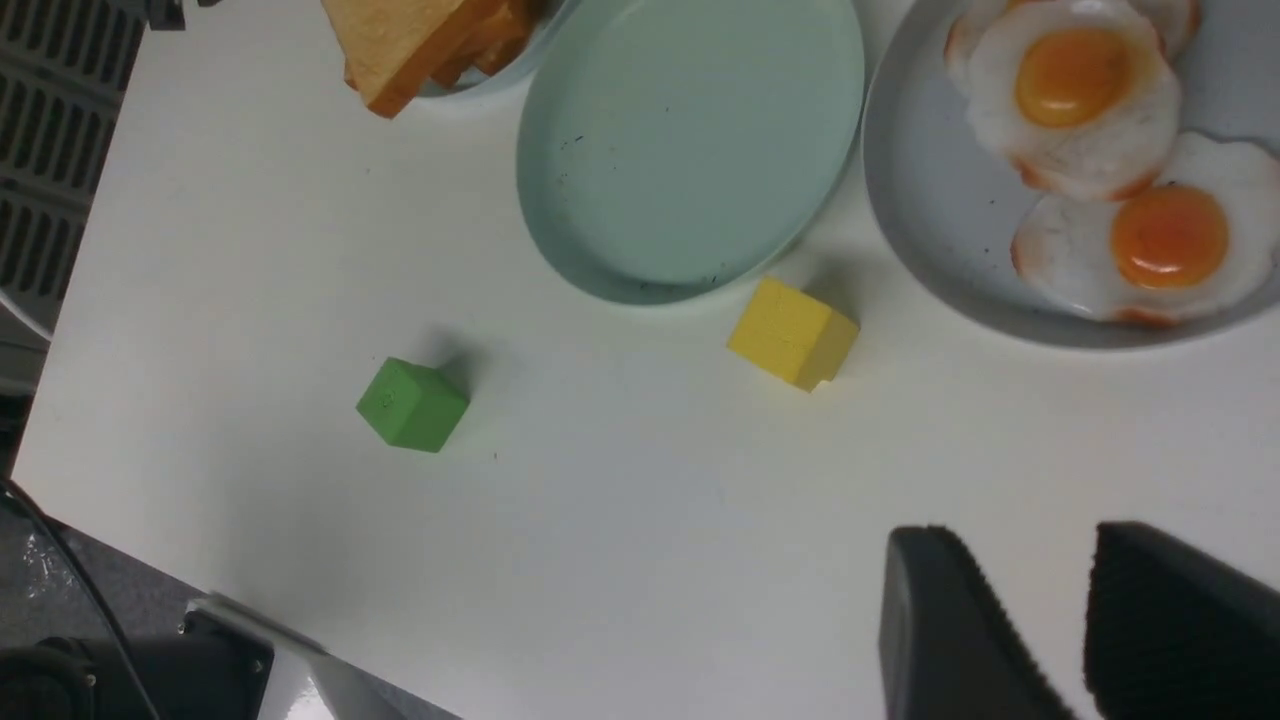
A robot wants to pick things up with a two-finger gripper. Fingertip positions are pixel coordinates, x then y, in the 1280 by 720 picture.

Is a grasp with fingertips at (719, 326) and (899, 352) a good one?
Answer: Yes

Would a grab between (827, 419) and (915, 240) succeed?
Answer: No

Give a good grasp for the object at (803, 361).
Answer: [[783, 415], [824, 270]]

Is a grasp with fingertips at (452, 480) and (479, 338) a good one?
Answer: No

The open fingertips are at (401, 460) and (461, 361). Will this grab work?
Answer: Yes

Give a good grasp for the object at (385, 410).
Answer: [[407, 482], [444, 333]]

